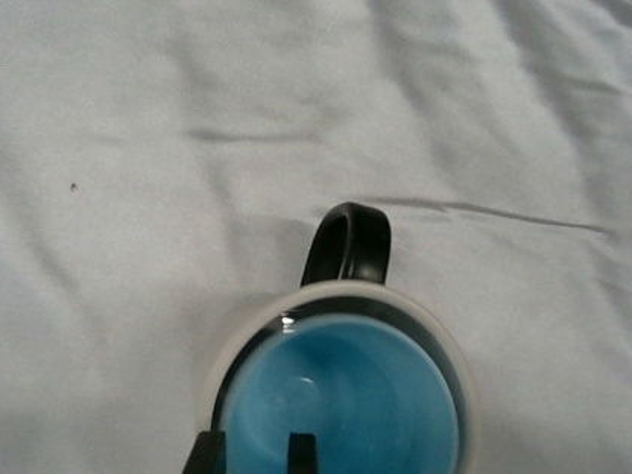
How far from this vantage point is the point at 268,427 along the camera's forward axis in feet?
0.734

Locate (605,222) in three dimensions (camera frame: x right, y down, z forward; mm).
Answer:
(153, -7, 317)

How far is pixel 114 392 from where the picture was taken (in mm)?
247

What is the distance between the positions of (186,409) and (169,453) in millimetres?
20

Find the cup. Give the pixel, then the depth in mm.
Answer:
(356, 415), 228 mm

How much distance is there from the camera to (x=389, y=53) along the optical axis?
11.62 inches

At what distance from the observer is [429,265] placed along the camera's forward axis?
0.949 feet

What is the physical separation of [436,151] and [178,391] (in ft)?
0.553

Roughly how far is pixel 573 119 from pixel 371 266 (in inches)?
6.86

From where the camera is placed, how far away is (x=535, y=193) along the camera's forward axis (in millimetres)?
308

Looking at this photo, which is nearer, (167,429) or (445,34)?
(167,429)

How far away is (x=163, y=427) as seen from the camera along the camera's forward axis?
9.86 inches

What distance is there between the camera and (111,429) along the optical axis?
24.5 cm

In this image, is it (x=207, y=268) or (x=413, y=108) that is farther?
(x=413, y=108)

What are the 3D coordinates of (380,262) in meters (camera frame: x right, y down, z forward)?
(0.023, 0.009, 0.212)

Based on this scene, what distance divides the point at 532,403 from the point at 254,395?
15.1cm

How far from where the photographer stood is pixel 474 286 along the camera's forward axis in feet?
0.966

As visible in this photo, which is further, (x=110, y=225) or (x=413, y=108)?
(x=413, y=108)

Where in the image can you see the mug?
[459,347]
